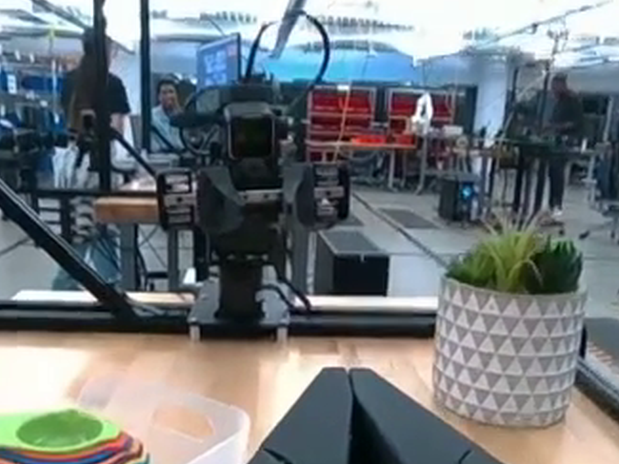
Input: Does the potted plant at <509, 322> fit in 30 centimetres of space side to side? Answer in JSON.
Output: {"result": true}
